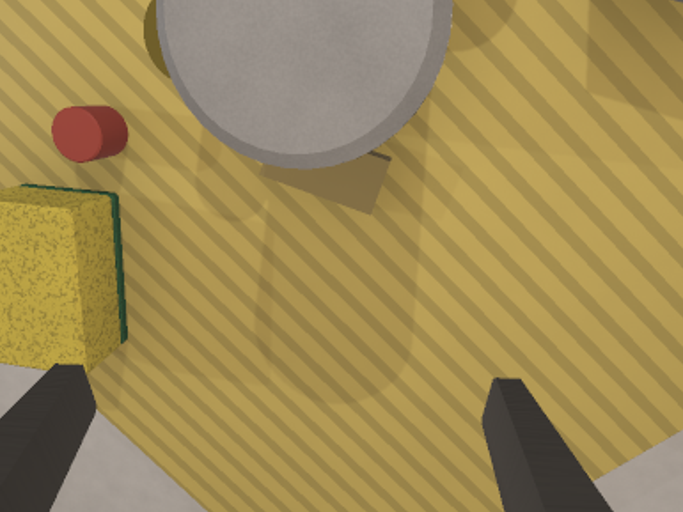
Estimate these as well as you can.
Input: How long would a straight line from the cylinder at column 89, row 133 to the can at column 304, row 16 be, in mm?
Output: 162 millimetres
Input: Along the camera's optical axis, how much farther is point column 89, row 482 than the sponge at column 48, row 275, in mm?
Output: 1273 millimetres
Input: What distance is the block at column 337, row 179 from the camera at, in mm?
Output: 220 millimetres
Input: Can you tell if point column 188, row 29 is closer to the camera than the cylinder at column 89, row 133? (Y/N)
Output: Y
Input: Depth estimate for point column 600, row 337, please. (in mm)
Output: 241 millimetres
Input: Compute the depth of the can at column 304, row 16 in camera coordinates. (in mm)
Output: 100 millimetres
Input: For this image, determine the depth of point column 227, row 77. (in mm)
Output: 106 millimetres
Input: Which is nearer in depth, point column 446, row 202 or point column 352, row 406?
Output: point column 446, row 202
